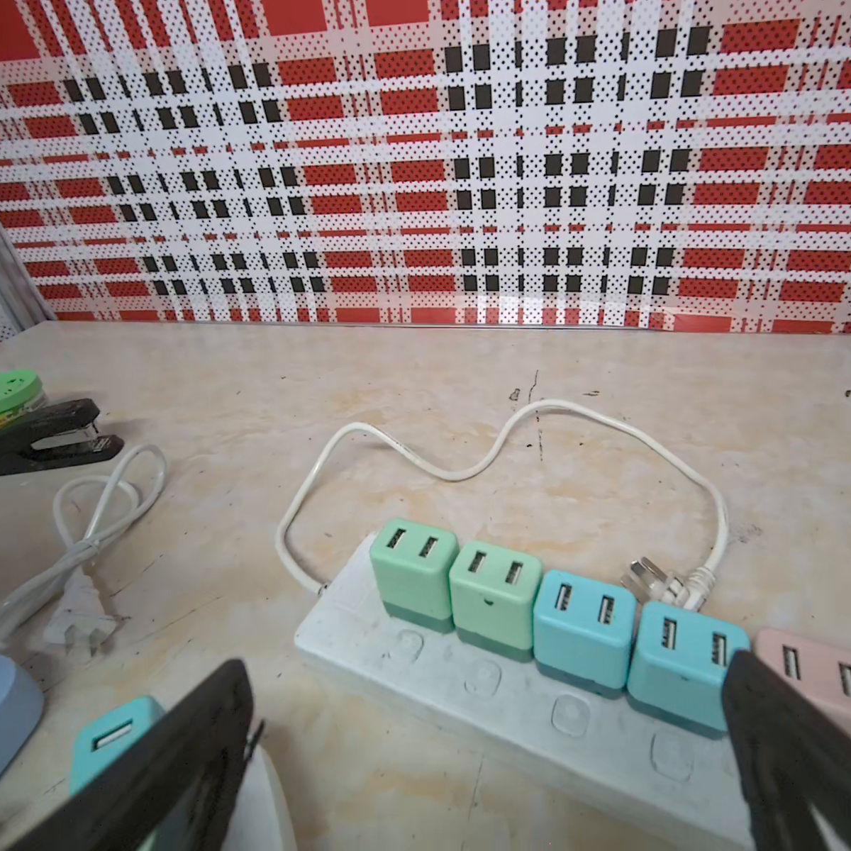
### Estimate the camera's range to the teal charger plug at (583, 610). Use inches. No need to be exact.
~8 inches

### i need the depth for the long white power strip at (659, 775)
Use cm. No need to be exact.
~19 centimeters

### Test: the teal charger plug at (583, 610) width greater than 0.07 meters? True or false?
false

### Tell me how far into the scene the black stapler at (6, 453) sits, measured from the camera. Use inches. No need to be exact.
~16 inches

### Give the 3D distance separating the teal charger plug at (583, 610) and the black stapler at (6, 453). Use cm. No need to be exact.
~51 centimeters

